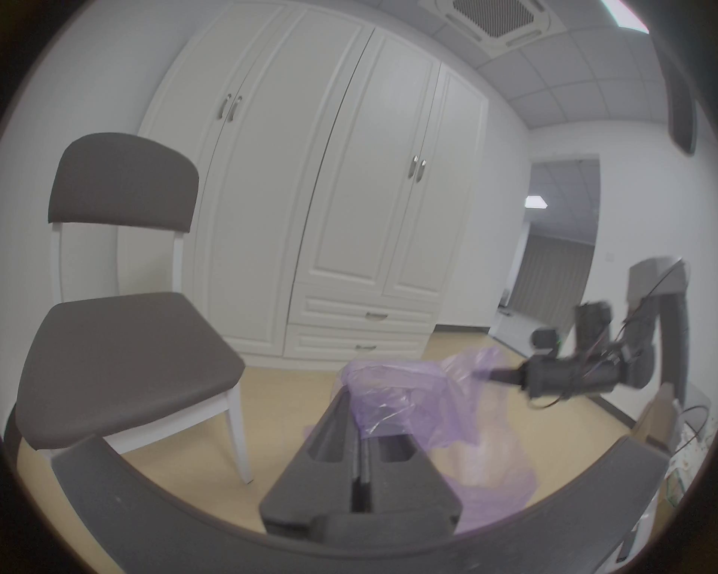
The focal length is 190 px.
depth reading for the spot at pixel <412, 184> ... 78.2 centimeters
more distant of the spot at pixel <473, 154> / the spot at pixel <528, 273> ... the spot at pixel <528, 273>
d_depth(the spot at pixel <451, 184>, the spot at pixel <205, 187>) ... 31.6 centimeters
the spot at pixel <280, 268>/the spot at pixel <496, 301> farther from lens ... the spot at pixel <496, 301>
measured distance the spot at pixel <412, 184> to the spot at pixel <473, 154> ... 47.5 centimeters
